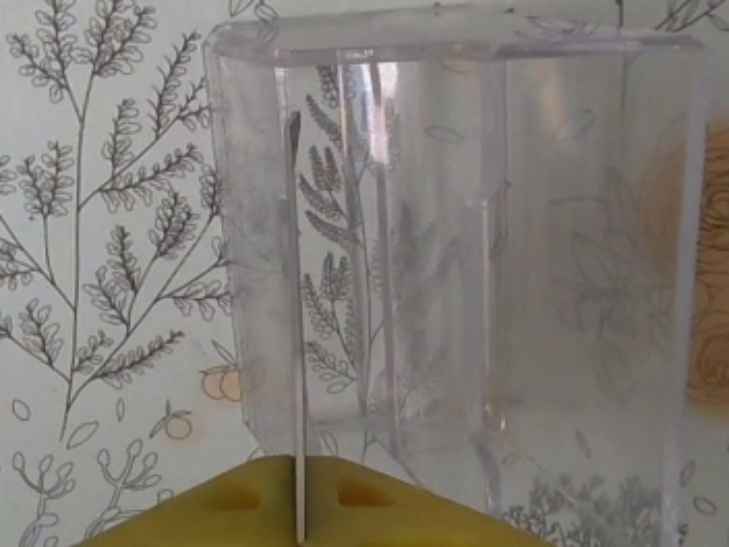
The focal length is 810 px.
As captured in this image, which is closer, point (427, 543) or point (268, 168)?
point (427, 543)

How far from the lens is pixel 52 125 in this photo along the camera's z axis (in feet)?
0.595

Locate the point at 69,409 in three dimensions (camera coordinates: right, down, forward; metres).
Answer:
(-0.078, 0.036, 0.210)

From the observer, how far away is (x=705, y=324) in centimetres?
21.6

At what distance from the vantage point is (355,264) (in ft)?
0.650

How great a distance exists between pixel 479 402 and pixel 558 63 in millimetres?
88

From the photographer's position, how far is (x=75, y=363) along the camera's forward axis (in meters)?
0.205

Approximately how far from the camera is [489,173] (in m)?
0.191

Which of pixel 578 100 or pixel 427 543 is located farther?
pixel 578 100

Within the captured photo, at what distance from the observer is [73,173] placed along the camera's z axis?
186 mm

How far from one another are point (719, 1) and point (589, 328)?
8.3 cm

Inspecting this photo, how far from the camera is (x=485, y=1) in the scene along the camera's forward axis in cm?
17.9

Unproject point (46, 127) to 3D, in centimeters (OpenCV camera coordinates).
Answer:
(-7.5, -3.4, 18.2)

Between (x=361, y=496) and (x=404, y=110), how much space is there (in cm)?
11.4

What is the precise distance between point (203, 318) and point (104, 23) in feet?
0.249

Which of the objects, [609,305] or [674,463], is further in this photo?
[674,463]

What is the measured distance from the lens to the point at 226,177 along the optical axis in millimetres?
189

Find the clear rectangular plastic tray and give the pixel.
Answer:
(469, 274)
